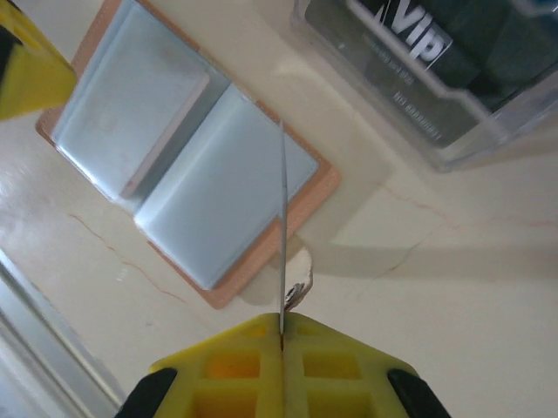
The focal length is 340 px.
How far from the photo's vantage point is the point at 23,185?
0.738ft

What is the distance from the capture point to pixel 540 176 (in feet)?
0.49

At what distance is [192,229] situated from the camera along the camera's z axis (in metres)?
0.19

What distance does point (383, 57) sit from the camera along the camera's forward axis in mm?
144

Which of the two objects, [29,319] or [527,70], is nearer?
[527,70]

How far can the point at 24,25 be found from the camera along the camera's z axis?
15.3cm

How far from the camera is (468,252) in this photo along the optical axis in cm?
16.3

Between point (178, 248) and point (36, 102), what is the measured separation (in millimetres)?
95

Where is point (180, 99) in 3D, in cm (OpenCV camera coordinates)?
(-5.0, -5.6, 17.6)

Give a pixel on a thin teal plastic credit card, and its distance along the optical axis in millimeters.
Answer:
[283,219], 173 millimeters

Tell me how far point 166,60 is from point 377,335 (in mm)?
180

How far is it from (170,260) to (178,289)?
0.075ft

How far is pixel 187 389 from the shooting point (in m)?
0.06

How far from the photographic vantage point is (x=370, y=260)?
0.574 ft

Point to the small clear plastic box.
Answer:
(427, 70)

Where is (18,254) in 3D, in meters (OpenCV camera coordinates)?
(-0.180, 0.032, 0.236)

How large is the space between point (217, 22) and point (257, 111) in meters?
0.05

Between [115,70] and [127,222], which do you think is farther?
[127,222]

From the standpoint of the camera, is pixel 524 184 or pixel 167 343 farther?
pixel 167 343
